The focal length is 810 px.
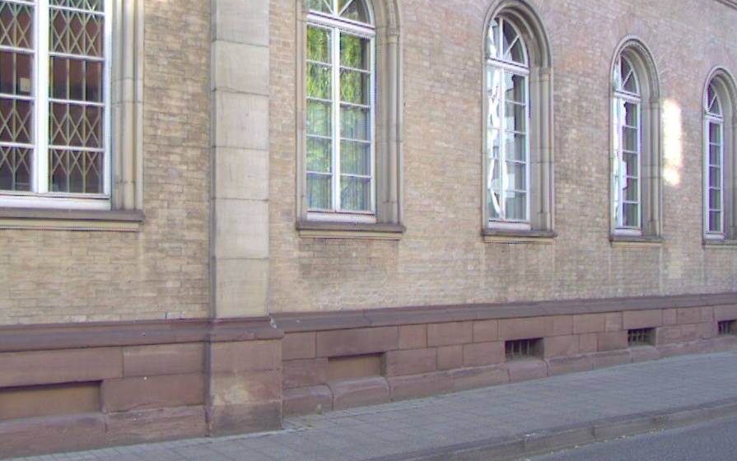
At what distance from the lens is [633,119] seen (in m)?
13.5

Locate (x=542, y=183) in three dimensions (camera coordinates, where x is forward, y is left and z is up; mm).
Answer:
(11162, -2192, 577)

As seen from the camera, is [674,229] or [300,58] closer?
[300,58]

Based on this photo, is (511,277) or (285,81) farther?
(511,277)

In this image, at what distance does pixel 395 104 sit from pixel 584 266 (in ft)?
14.2

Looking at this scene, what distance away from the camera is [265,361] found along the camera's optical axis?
22.8 feet

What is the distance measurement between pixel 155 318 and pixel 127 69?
78.0 inches

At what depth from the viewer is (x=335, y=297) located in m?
8.30

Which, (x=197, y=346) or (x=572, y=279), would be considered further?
(x=572, y=279)

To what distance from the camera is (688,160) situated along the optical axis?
47.2 ft

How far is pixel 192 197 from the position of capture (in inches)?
266

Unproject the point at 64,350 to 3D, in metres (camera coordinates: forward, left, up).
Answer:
(5.94, 2.33, -0.89)

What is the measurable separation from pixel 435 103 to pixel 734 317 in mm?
8571

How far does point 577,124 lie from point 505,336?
10.2 ft

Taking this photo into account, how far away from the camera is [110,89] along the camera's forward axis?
251 inches

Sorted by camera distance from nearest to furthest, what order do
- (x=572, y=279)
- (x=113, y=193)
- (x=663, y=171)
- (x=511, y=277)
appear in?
1. (x=113, y=193)
2. (x=511, y=277)
3. (x=572, y=279)
4. (x=663, y=171)

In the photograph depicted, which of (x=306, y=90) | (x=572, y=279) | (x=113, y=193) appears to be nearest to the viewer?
(x=113, y=193)

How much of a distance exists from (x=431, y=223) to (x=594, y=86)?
161 inches

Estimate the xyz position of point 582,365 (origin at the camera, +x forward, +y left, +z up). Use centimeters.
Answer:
(1128, -273, -170)

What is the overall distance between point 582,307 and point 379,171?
421 cm

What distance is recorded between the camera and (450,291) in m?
9.74

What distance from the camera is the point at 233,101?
689cm

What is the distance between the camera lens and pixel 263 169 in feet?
25.1
